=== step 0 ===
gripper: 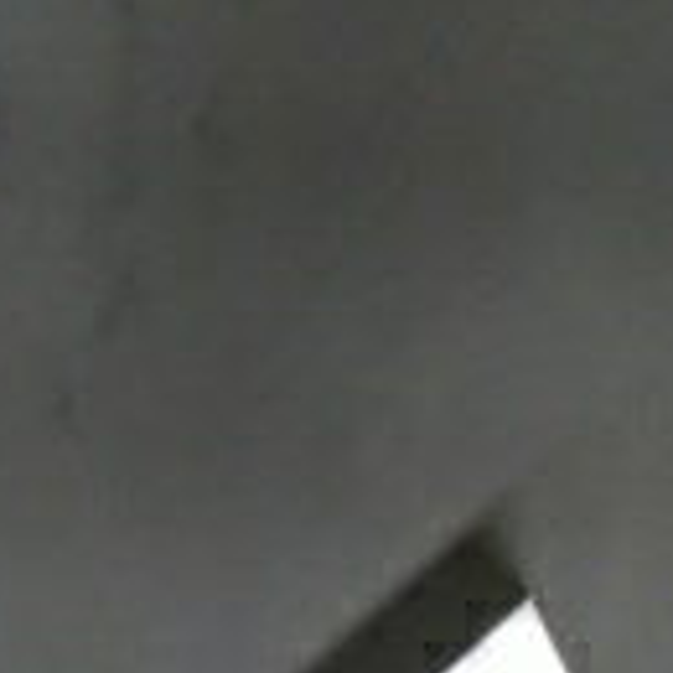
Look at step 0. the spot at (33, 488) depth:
19.2 centimeters
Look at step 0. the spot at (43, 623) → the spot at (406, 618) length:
8.9 centimeters
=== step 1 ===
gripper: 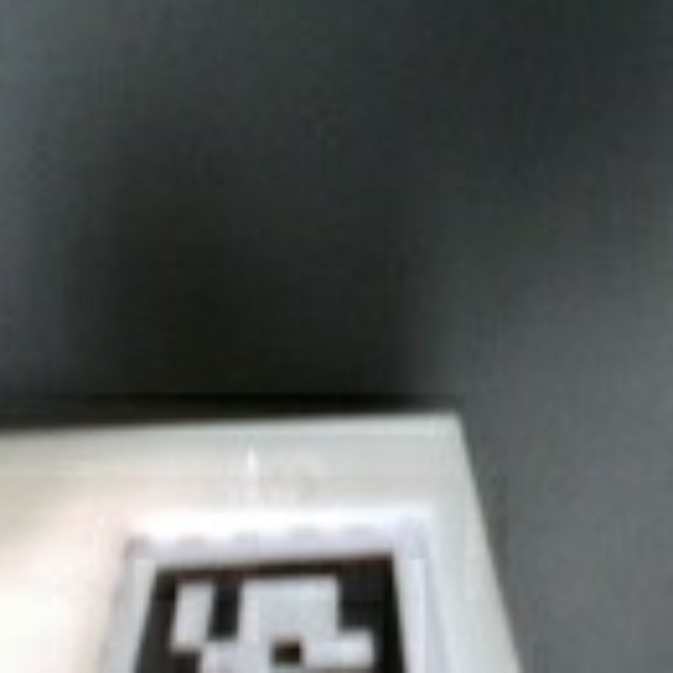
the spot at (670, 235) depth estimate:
10.0 centimeters
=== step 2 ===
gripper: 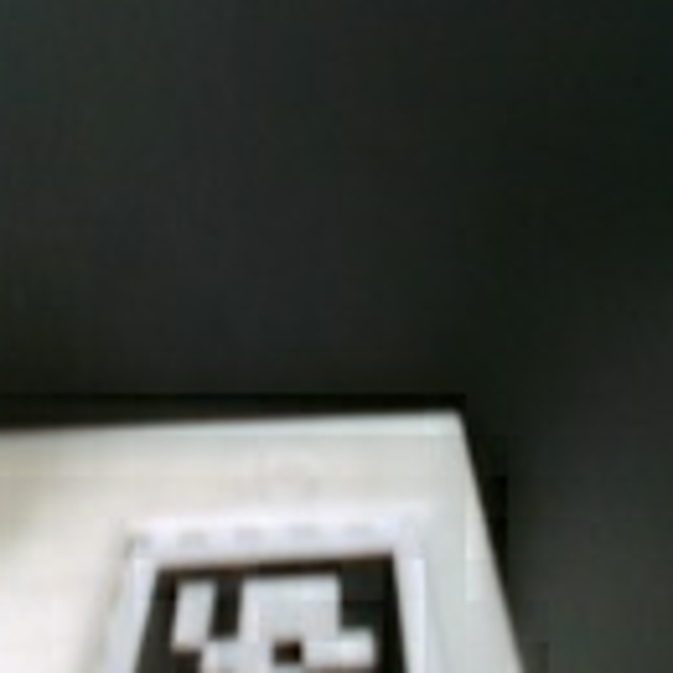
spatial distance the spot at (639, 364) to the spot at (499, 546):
1.9 centimeters
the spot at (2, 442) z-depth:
8.6 centimeters
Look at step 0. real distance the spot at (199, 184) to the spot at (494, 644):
10.1 centimeters
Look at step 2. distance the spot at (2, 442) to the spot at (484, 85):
5.4 centimeters
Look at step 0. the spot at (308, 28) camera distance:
18.6 centimeters
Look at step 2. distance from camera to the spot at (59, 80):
8.1 centimeters
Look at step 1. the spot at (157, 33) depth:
8.9 centimeters
